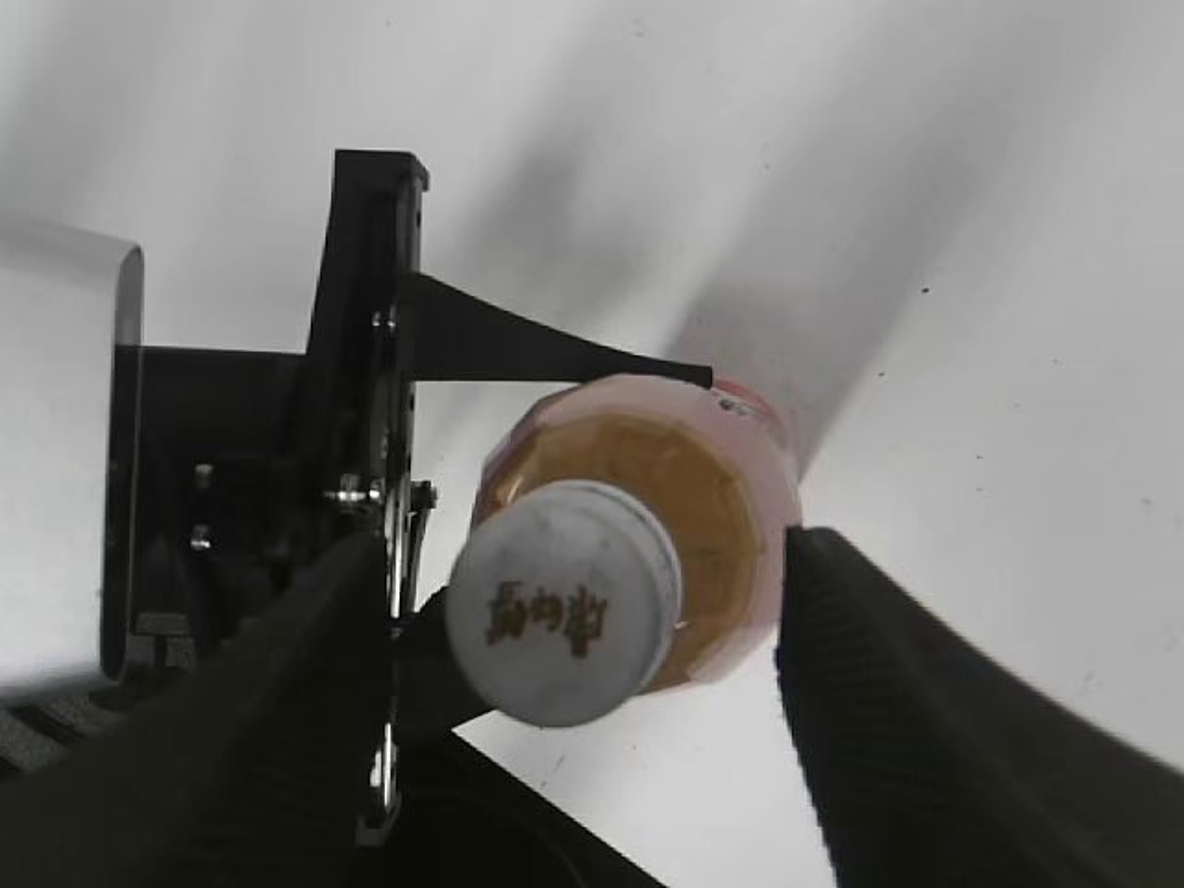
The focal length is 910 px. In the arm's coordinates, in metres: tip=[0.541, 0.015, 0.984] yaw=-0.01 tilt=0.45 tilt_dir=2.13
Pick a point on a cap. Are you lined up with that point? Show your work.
Cap: pixel (565, 628)
Going straight down, the gripper lands at: (587, 600)
Offset right in the image ≈ -0.002 m
Offset up in the image ≈ -0.002 m
Image right, in the arm's axes = (cos(yaw), sin(yaw)) = (cos(-0.01), sin(-0.01)) = (1.000, -0.010)
Image up, in the arm's axes = (-sin(yaw), cos(yaw)) = (0.010, 1.000)
Move = offset right × image right + offset up × image up = -0.002 × (1.000, -0.010) + (-0.002) × (0.010, 1.000) = (-0.002, -0.002) m
Goal = tip + move = (0.541, 0.015) + (-0.002, -0.002) = (0.539, 0.013) m
Distance to move = √((-0.002)² + (-0.002)²) = 0.003 m
Lined up (within 0.02 m)? 0.003 < 0.02, so yes
